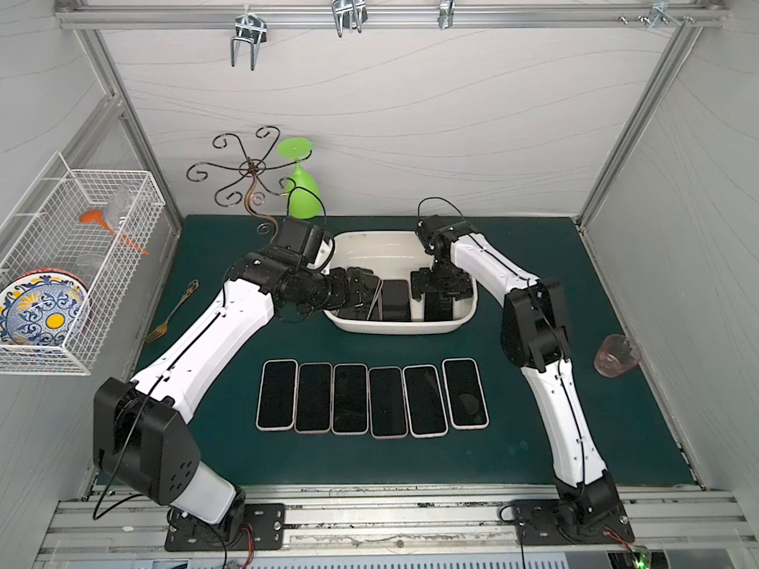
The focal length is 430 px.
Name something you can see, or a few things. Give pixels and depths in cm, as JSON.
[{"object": "rose case phone", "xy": [315, 382], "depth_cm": 92.0}, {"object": "dark pink case phone", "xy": [463, 379], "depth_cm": 93.4}, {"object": "mint green case phone", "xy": [349, 400], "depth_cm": 89.0}, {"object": "cream case phone", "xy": [422, 390], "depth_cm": 90.4}, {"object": "right metal bracket", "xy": [660, 10], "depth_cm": 78.1}, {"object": "small metal bracket", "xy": [445, 19], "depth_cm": 79.6}]
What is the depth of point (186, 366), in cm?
46.6
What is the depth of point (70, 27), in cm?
80.3
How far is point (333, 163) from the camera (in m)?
1.124
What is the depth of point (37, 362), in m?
0.582
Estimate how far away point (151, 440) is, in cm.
41.6
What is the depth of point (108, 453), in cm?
44.7
